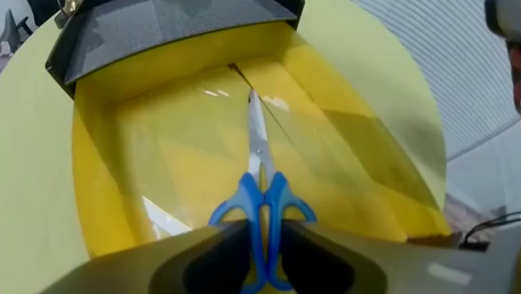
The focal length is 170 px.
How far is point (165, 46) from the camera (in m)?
0.115
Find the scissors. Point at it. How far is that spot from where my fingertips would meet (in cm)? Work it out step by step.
Where the fingertips would meet: at (270, 213), depth ≈ 11.0 cm
Scissors: at (249, 199), depth ≈ 9.9 cm
Forward = object depth - fingertip depth = 9.9 - 11.0 = -1.1 cm
Right of the fingertips ≈ -1.3 cm
Down from the fingertips ≈ -1.4 cm
Total distance = √(forward² + right² + down²) = √((-1.1)² + (-1.3)² + (-1.4)²) = 2.2 cm
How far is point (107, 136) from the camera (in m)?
0.109
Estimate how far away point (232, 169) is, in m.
0.124
